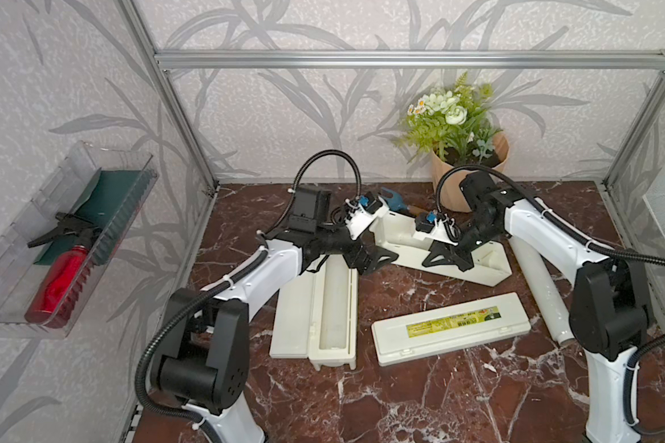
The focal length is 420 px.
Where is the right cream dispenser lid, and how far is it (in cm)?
(469, 324), 91.4 cm
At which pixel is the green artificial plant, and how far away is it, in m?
(459, 121), 0.938 m
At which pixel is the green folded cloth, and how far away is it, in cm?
(128, 188), 71.4 cm
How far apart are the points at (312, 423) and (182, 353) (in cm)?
42.7
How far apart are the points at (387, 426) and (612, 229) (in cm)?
77.5
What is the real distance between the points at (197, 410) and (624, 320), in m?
0.56
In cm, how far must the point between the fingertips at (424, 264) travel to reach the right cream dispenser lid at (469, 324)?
16.5
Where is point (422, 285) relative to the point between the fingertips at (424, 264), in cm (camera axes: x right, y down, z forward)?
0.4, 6.4, 11.4
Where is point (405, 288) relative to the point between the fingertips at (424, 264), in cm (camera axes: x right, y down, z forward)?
-3.7, 6.9, 11.1
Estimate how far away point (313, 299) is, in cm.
89.9
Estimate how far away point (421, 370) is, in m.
0.88
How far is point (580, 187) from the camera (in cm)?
121.9
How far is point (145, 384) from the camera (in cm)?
44.1
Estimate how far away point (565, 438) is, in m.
0.80
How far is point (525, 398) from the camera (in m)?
0.84
